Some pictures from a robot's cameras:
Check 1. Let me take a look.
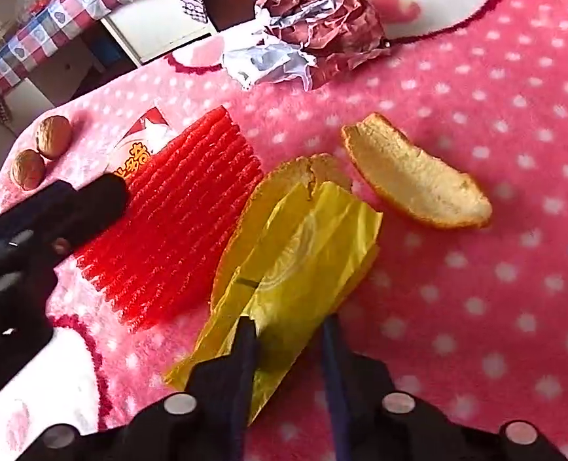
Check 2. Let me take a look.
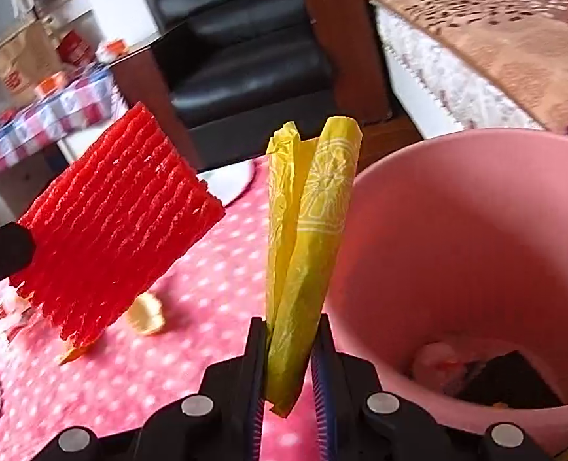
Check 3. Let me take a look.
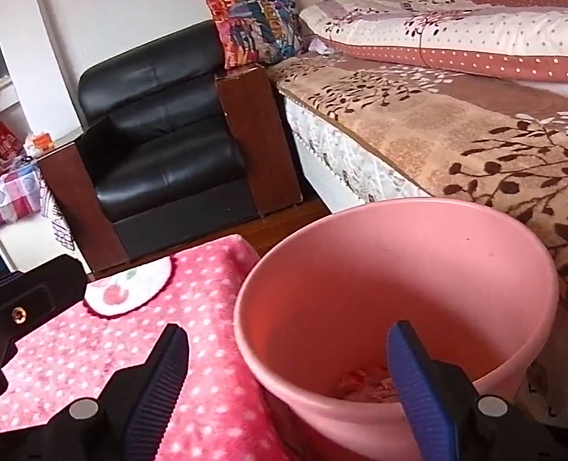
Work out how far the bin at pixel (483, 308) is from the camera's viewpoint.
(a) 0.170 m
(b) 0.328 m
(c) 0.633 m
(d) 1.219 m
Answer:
(b)
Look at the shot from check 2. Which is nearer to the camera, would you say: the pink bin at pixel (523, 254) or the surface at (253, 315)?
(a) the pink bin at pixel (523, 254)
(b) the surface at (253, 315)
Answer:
(b)
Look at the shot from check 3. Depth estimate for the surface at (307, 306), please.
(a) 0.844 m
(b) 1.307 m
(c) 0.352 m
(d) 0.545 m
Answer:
(c)
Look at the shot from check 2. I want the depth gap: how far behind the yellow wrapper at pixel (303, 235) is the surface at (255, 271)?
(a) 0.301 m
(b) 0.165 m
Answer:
(b)
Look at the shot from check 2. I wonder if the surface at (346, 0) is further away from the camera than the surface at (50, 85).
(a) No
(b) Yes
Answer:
(a)
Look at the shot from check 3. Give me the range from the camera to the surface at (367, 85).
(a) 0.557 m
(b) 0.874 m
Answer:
(b)
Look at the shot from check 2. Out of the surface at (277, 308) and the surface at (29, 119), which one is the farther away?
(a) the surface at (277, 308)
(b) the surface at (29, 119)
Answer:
(b)
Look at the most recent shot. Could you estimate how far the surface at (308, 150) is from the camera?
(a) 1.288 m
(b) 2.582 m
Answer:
(a)
